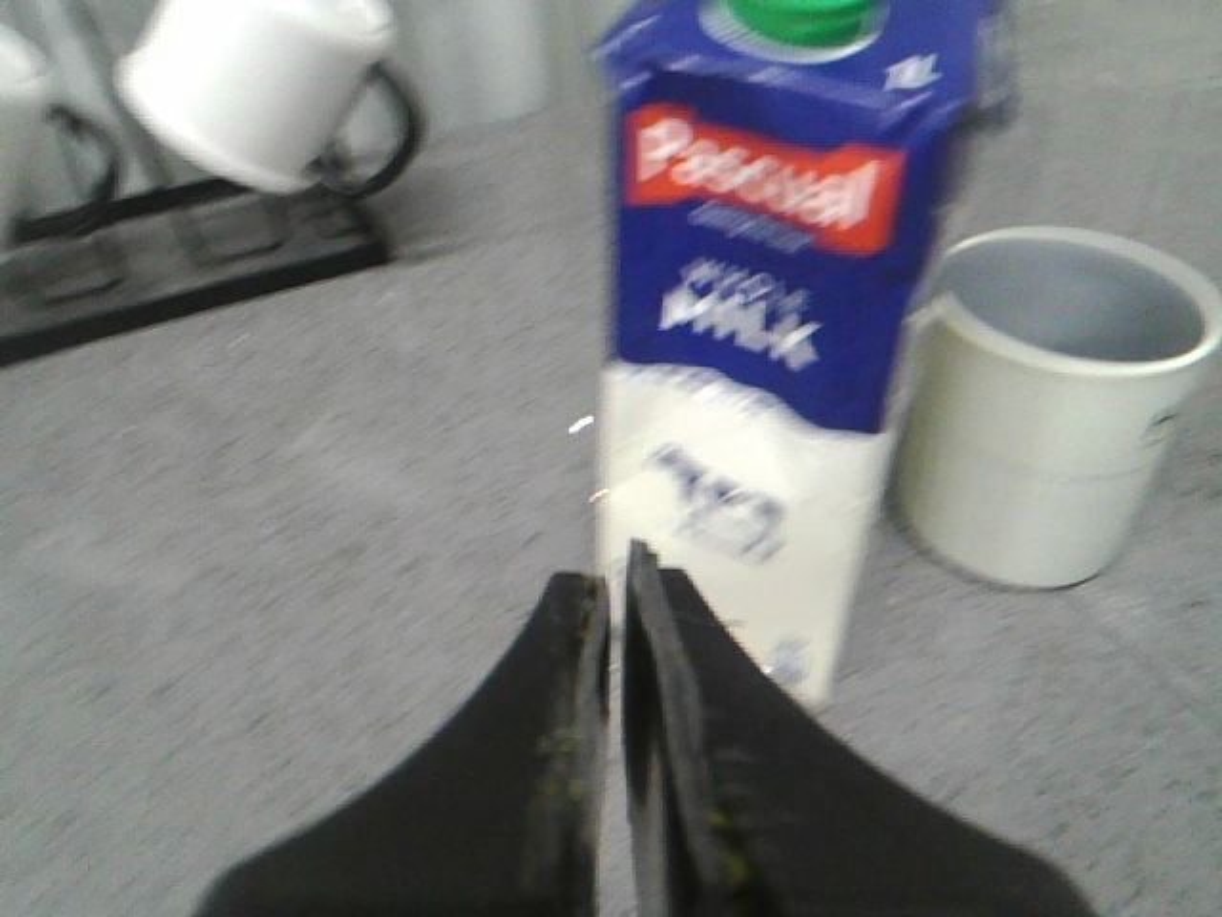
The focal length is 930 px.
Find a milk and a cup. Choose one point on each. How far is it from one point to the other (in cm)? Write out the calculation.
Milk: at (774, 325), depth ~ 20.6 cm
Cup: at (1054, 426), depth ~ 26.9 cm
Difference in the image plane ~ 9.4 cm
Depth difference = 26.9 - 20.6 = 6.3 cm
Straight-line distance = sqrt(difference in the image plane**2 + depth difference**2) = sqrt(9.4**2 + 6.3**2) = 11.3 cm
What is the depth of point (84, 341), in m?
0.451
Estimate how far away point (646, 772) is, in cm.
9.6
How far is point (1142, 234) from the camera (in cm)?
52.6
